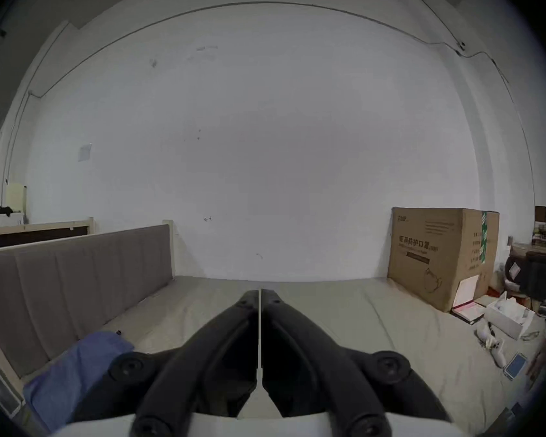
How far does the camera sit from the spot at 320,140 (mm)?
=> Roughly 1108 mm.
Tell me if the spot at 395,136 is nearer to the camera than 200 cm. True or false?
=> True
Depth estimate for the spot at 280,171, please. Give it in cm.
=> I'd say 111.5 cm.
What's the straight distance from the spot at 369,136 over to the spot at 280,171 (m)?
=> The distance is about 0.694 m.
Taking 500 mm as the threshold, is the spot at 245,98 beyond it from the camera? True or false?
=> True
